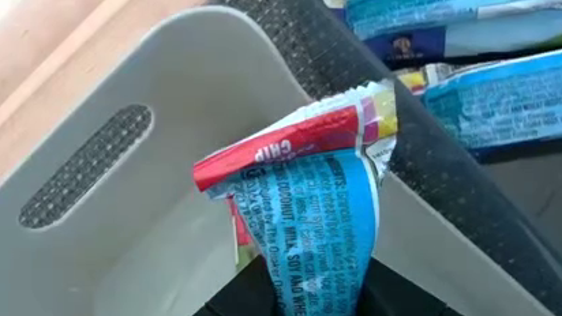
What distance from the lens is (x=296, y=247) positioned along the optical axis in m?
0.08

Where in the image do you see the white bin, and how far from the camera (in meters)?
(71, 228), 0.162 meters

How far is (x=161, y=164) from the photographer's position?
0.554 feet

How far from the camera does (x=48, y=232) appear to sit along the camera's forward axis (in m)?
0.15

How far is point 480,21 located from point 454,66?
18mm

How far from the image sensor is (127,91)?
0.14 metres

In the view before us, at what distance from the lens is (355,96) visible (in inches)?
3.41

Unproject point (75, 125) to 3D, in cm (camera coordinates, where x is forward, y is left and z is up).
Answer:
(13.1, 6.3, 1.0)

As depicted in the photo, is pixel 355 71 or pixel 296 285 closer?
pixel 296 285

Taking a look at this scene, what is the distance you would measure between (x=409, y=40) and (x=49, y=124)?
17.8 centimetres

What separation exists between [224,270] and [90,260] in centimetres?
5.9

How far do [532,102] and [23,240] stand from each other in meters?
0.18

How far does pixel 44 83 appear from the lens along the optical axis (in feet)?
0.76

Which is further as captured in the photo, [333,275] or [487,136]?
[487,136]

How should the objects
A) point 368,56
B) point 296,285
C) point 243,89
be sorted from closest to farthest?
point 296,285
point 243,89
point 368,56

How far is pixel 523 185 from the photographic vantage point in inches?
6.86

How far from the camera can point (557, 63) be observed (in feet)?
0.53

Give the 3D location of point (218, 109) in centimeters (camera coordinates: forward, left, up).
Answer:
(15.9, 2.2, 1.7)
